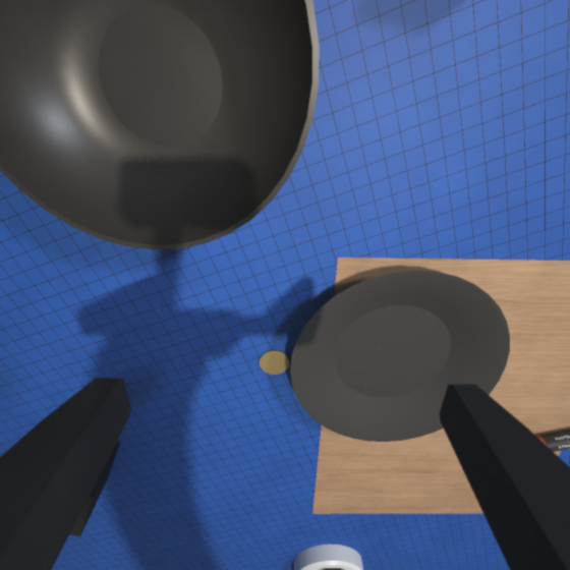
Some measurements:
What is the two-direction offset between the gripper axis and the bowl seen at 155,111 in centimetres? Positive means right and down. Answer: (-7.9, -7.8)
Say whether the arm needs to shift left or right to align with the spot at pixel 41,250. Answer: left
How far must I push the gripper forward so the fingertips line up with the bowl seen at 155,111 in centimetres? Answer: 14.9
